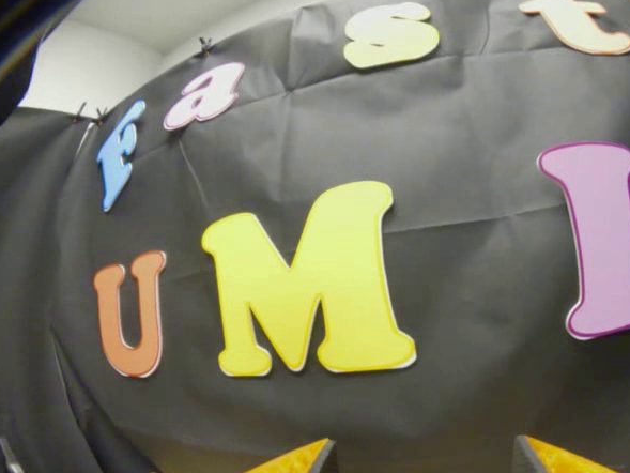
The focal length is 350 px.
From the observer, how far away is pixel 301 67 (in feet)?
2.228

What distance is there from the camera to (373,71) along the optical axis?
603 mm

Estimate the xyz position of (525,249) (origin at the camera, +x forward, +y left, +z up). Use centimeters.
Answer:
(38.8, -27.4, -1.1)

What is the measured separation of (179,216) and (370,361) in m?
0.519

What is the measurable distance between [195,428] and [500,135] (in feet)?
2.739

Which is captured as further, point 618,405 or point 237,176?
point 237,176

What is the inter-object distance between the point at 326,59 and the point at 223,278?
54.0 centimetres

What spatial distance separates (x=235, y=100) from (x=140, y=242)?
0.415 metres

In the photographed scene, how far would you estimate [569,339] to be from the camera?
33.6 cm

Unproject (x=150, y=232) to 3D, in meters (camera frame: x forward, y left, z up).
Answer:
(0.742, 0.392, 0.030)

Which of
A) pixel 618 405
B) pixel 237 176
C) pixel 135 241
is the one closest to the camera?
pixel 618 405

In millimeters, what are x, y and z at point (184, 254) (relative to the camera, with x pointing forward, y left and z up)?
(670, 271, -28)

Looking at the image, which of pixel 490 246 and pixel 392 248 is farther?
pixel 392 248

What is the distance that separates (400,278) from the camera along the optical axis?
0.459 metres

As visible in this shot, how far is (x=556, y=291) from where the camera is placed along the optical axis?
13.96 inches

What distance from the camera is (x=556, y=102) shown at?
425 millimetres

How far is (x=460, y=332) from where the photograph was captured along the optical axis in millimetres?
403

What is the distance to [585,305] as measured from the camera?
332 millimetres

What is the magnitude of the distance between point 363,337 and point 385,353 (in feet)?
0.137

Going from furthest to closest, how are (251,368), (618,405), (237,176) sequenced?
(237,176) → (251,368) → (618,405)

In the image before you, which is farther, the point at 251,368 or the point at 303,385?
the point at 251,368

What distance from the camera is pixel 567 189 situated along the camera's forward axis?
1.200 feet

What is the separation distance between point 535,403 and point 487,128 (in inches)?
19.07
